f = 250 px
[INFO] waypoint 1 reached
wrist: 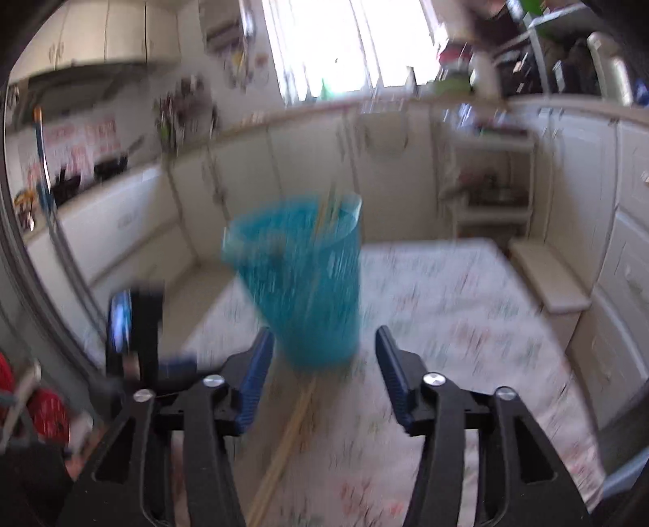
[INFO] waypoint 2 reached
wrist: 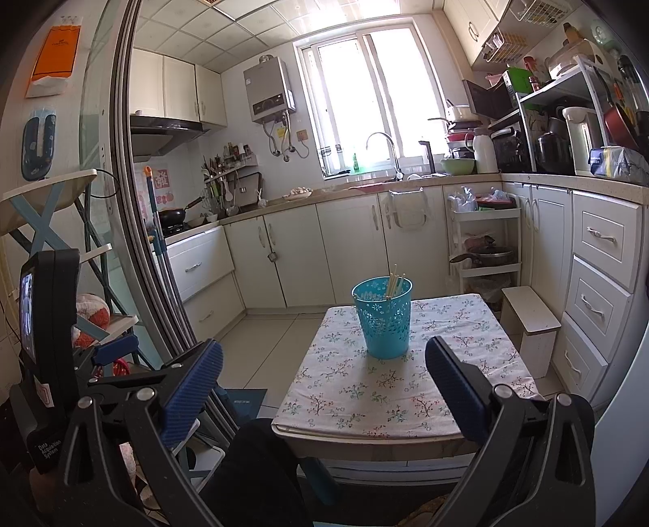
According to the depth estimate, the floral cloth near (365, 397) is 16.9 inches from the camera.
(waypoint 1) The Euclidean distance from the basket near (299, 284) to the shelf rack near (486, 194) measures 32.9 inches.
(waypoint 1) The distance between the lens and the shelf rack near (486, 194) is 28.2 inches.
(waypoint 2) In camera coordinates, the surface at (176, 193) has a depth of 72.6 inches.
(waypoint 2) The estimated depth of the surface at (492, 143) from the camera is 40.9 inches.
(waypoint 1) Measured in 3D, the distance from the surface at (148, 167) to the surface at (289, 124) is 33.1 inches.
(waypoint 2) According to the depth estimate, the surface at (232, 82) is 68.2 inches from the camera.
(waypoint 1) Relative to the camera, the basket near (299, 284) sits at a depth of 7.8 inches.
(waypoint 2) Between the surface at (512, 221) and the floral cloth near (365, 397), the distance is 45.5 inches.
